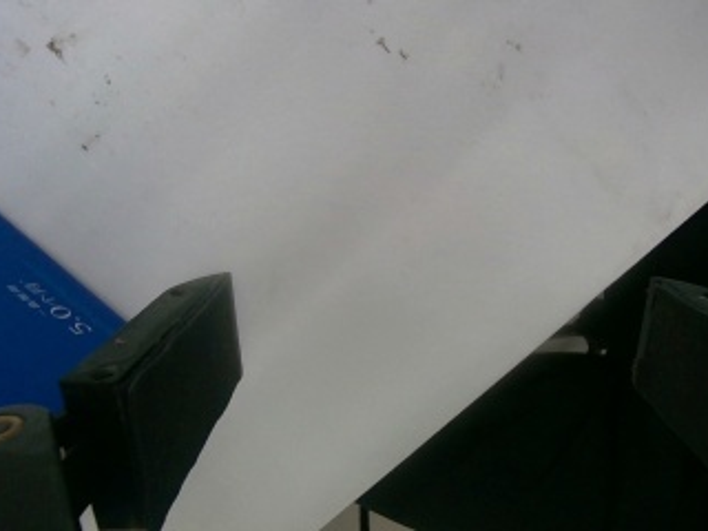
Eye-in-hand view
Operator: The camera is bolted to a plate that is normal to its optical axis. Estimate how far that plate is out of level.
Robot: 12°
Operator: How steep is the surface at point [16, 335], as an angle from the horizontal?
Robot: 84°
